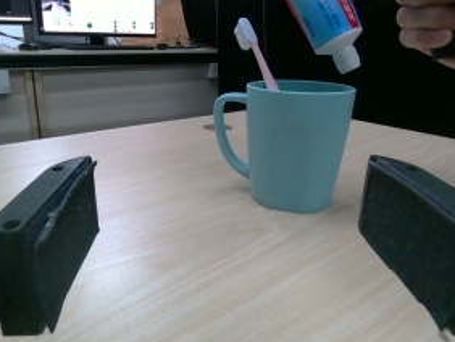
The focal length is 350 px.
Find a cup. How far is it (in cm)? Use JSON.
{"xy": [299, 116], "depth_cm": 25.9}
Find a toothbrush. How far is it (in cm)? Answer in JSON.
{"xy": [247, 37], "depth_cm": 33.1}
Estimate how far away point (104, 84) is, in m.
1.533
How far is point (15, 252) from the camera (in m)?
0.062
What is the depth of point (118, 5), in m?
1.737
